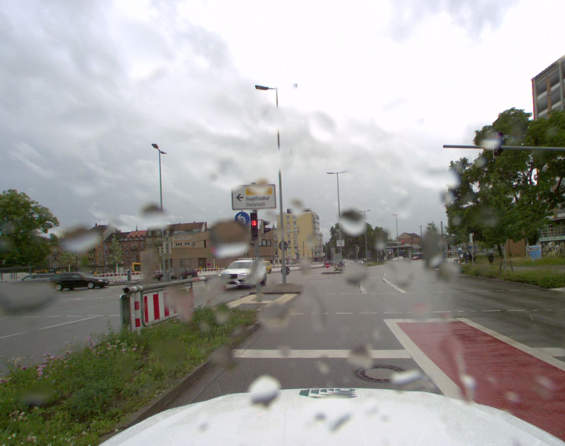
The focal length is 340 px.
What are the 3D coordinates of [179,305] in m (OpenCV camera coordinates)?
(-2.35, 1.93, 8.20)

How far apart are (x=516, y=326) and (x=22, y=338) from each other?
10.7 metres

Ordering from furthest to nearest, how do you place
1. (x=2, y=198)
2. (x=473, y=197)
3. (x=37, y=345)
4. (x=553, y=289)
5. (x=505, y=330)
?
(x=2, y=198) → (x=473, y=197) → (x=553, y=289) → (x=37, y=345) → (x=505, y=330)

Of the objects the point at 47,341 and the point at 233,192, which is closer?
the point at 47,341

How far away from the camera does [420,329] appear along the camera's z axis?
684 cm

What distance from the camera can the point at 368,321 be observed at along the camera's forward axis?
8.10m

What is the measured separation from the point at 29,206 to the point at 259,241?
5662 cm

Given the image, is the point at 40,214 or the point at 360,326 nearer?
the point at 360,326

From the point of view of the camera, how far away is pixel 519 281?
17.1m

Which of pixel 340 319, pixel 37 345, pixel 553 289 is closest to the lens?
pixel 37 345

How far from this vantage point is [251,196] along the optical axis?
44.8 feet

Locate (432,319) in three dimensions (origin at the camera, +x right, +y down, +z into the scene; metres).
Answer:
(3.76, 2.37, 7.97)

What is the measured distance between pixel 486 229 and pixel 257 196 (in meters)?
15.8

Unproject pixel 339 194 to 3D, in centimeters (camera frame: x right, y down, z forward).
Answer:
(713, -334, 4195)

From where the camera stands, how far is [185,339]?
621cm

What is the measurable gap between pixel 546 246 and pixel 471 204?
1450 centimetres

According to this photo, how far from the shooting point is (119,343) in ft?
19.2

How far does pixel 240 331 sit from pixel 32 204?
9685 cm

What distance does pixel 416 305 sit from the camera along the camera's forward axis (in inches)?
413

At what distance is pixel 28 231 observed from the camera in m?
83.4

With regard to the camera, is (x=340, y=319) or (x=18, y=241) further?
(x=18, y=241)

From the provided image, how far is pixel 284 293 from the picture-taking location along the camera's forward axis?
16.1m

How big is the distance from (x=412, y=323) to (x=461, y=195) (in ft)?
154
